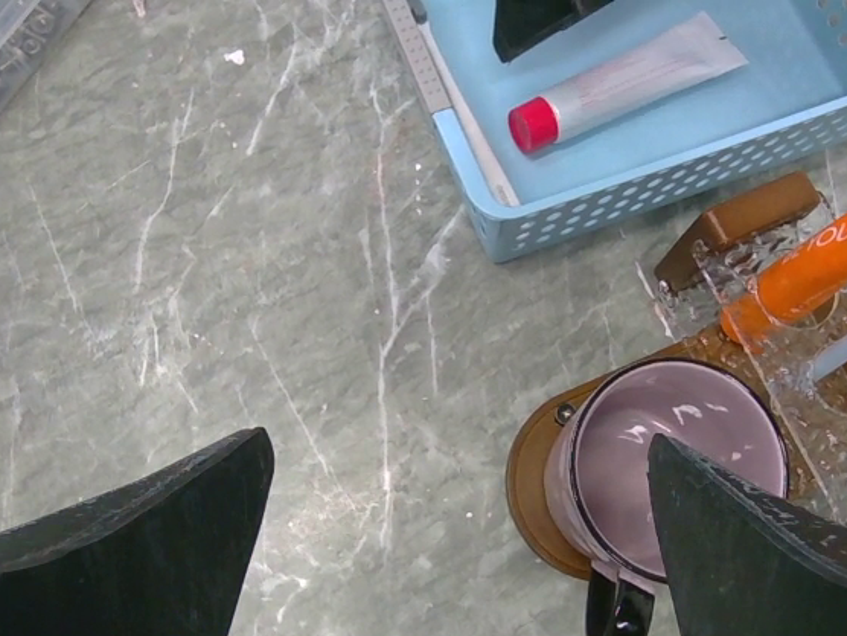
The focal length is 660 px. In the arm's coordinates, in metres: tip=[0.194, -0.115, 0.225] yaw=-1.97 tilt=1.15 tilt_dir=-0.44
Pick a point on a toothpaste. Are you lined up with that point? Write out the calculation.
Toothpaste: pixel (838, 235)
Where the gripper would land, going straight down: (434, 506)
Offset right in the picture: about 0.154 m
Offset up in the picture: about 0.100 m
Picture right, in the arm's axes = (cos(yaw), sin(yaw)) = (cos(-1.97), sin(-1.97)) = (-0.389, -0.921)
Picture up, in the arm's axes = (-sin(yaw), cos(yaw)) = (0.921, -0.389)
Move = offset right * picture right + offset up * picture up = 0.154 * (-0.389, -0.921) + 0.100 * (0.921, -0.389) = (0.032, -0.181) m
Target = tip + move = (0.194, -0.115) + (0.032, -0.181) = (0.226, -0.296) m
Length of the move = sqrt(0.032^2 + (-0.181)^2) = 0.184 m
Lined up (within 0.02 m)? 0.184 >= 0.02, so no
